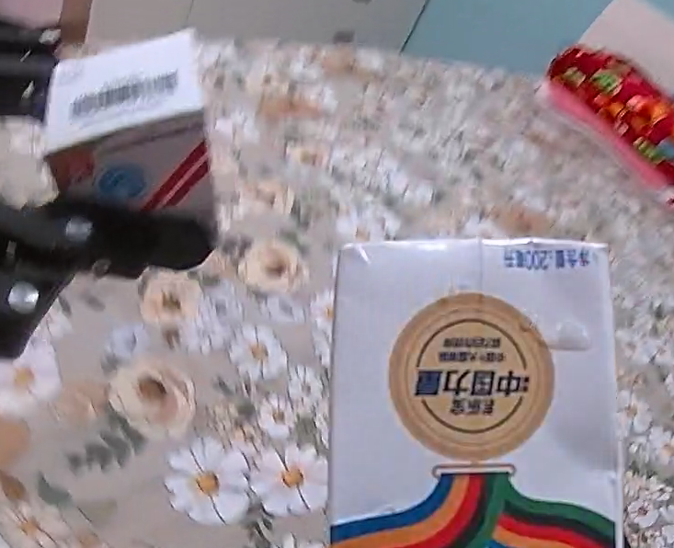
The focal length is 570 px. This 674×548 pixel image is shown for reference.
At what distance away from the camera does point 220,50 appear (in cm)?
118.3

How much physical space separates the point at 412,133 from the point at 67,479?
3.213 feet

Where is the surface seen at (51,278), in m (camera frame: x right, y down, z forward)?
(-0.073, -0.002, 0.131)

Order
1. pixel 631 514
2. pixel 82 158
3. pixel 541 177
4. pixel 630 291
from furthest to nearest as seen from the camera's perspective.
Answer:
1. pixel 541 177
2. pixel 630 291
3. pixel 631 514
4. pixel 82 158

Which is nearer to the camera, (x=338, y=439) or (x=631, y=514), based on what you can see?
(x=338, y=439)

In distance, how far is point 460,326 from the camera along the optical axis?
0.298 ft

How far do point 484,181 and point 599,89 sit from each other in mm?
728

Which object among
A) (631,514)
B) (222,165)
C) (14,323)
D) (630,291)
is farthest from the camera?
(630,291)

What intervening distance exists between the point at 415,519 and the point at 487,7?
2675 millimetres

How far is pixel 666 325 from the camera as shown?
933mm

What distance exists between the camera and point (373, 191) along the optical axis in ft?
3.030

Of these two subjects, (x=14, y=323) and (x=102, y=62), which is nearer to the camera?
(x=14, y=323)

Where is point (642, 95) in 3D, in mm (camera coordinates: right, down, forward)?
(864, -578, 1459)

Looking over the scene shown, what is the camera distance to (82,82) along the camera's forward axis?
0.145m

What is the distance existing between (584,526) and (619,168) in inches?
65.78

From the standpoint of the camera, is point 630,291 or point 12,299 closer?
point 12,299

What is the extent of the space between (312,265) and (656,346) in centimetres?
61.8

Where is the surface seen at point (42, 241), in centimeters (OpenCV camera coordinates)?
(-7.4, -1.1, 12.7)

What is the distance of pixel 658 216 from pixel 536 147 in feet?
1.284

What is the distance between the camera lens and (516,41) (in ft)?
7.424

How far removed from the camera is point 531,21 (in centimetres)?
218.9

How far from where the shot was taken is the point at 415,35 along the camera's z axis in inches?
106.22

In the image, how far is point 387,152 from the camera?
1.068 metres
